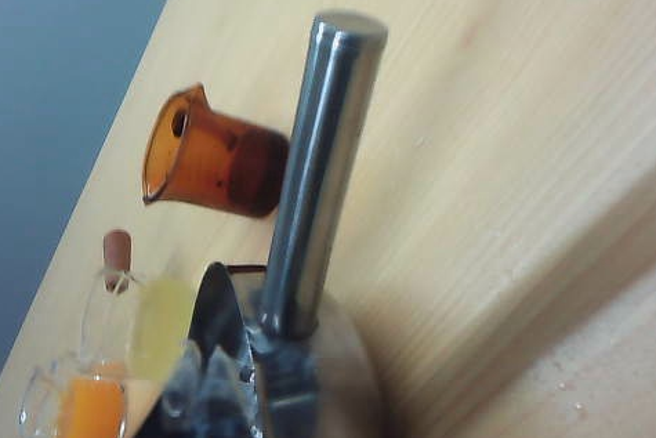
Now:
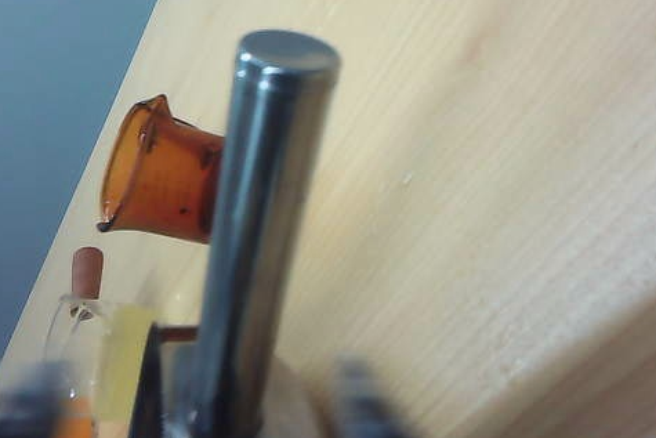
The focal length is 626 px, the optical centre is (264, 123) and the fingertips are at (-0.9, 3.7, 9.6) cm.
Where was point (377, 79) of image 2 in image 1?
[388, 64]
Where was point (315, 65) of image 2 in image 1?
[372, 31]
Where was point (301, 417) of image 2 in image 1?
[346, 324]
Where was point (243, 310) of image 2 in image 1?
[315, 220]
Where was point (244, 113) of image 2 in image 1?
[319, 68]
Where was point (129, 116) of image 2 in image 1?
[166, 105]
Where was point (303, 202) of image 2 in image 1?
[358, 136]
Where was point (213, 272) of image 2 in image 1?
[287, 195]
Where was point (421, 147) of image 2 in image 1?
[431, 114]
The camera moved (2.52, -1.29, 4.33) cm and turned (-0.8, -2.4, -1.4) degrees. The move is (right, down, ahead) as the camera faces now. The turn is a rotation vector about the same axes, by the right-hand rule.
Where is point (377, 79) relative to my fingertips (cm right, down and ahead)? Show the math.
Match in image 1: (388, 64)
Lens distortion: small
Corrected for the turn = (388, 64) rotated by (0.8, 2.4, 1.4) degrees = (417, 58)
Shift in x = 417 − 377 = 40 px
Pixels from centre = 417 − 264 = 153 px
Depth = (focal length × move right − pixels from centre × move ahead) ÷ shift = (626 × 2.52 − 153 × 4.33) ÷ 40 = (1577.52 − 662.49) ÷ 40 = 915.03 ÷ 40 = 22.9 cm
Right of the camera = (x − centre x) × depth ÷ focal length = (377 − 264) × 22.9 ÷ 626 = 4.1 cm
Down from the camera = (y − centre y) × depth ÷ focal length = (79 − 123) × 22.9 ÷ 626 = -1.6 cm
From the fingertips = (right, down, depth) − fingertips = (4.1, -1.6, 22.9) − (-0.9, 3.7, 9.6) = (5.0, -5.3, 13.3) cm
Between the fingers? no
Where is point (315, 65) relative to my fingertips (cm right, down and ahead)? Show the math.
Match in image 1: (372, 31)
Lens distortion: small
Corrected for the turn = (372, 31) rotated by (0.8, 2.4, 1.4) degrees = (402, 24)
Shift in x = 402 − 315 = 87 px
Pixels from centre = 402 − 264 = 138 px
Depth = (focal length × move right − pixels from centre × move ahead) ÷ shift = (626 × 2.52 − 138 × 4.33) ÷ 87 = (1577.52 − 597.54) ÷ 87 = 979.98 ÷ 87 = 11.3 cm
Right of the camera = (x − centre x) × depth ÷ focal length = (315 − 264) × 11.3 ÷ 626 = 0.9 cm
Down from the camera = (y − centre y) × depth ÷ focal length = (65 − 123) × 11.3 ÷ 626 = -1.0 cm
From the fingertips = (right, down, depth) − fingertips = (0.9, -1.0, 11.3) − (-0.9, 3.7, 9.6) = (1.8, -4.7, 1.7) cm
Between the fingers? no
